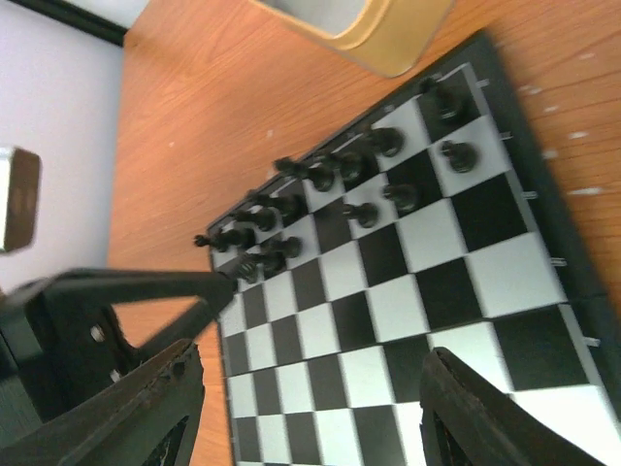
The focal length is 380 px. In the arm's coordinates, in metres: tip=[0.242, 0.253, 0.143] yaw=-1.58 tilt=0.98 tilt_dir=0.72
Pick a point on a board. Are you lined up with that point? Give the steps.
Board: pixel (483, 274)
Where the gripper would land if it went straight down: (493, 332)
Error right in the picture ≈ -0.002 m
Error up in the picture ≈ 0.027 m
Picture right, in the arm's axes = (cos(yaw), sin(yaw)) = (cos(-1.58), sin(-1.58)) = (-0.009, -1.000)
Picture up, in the arm's axes = (-sin(yaw), cos(yaw)) = (1.000, -0.009)
Move = error right × picture right + error up × picture up = -0.002 × (-0.009, -1.000) + 0.027 × (1.000, -0.009) = (0.027, 0.002) m
Goal = tip + move = (0.242, 0.253) + (0.027, 0.002) = (0.269, 0.255) m
Length of the move = √(0.027² + 0.002²) = 0.027 m
Lined up (within 0.02 m)? 0.027 ≥ 0.02, so no
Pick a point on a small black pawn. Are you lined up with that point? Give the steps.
Small black pawn: pixel (462, 155)
Where the gripper would land if it went straight down: (493, 332)
Error right in the picture ≈ -0.003 m
Error up in the picture ≈ 0.085 m
Picture right, in the arm's axes = (cos(yaw), sin(yaw)) = (cos(-1.58), sin(-1.58)) = (-0.009, -1.000)
Picture up, in the arm's axes = (-sin(yaw), cos(yaw)) = (1.000, -0.009)
Move = error right × picture right + error up × picture up = -0.003 × (-0.009, -1.000) + 0.085 × (1.000, -0.009) = (0.085, 0.002) m
Goal = tip + move = (0.242, 0.253) + (0.085, 0.002) = (0.327, 0.255) m
Length of the move = √(0.085² + 0.002²) = 0.085 m
Lined up (within 0.02 m)? 0.085 ≥ 0.02, so no
